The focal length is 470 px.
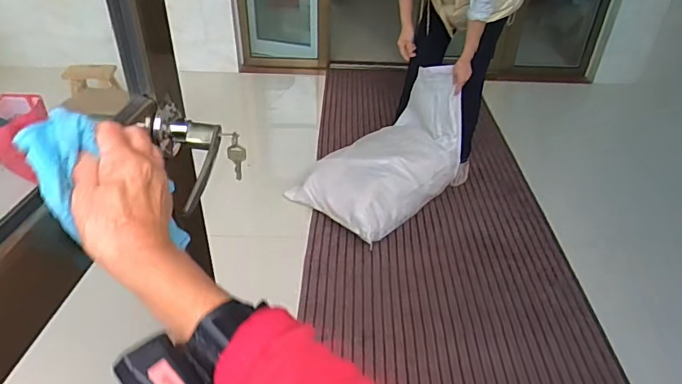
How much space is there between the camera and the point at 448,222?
199.6 cm

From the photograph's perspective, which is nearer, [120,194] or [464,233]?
[120,194]

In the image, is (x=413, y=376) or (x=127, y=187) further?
(x=413, y=376)

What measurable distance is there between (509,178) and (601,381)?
950mm

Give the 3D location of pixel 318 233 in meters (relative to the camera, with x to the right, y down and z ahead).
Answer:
(-0.091, 0.171, 1.922)

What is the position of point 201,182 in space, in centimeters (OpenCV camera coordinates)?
(-15.3, -1.0, 51.6)

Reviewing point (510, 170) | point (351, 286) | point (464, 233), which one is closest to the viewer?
point (351, 286)

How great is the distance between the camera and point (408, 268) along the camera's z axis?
5.855 ft

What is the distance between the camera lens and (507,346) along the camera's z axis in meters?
1.531

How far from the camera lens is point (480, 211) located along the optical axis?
2073 mm

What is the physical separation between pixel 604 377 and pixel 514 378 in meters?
0.293

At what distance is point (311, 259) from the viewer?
180.6cm

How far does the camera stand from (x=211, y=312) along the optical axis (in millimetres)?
318

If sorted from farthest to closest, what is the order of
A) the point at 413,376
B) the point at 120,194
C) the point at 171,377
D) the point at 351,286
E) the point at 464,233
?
the point at 464,233 → the point at 351,286 → the point at 413,376 → the point at 120,194 → the point at 171,377

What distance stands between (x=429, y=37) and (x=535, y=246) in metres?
0.983

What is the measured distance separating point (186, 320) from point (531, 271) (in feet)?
5.582

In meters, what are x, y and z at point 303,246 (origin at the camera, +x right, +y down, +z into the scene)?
(-0.147, 0.218, 1.874)

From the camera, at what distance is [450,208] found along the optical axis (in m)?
2.070

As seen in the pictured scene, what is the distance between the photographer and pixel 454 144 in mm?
1985

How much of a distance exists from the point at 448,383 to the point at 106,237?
1.336 m

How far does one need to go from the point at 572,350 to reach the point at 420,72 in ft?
3.987

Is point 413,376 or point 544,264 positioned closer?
point 413,376

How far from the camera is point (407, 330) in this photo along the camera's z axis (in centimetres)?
156.1
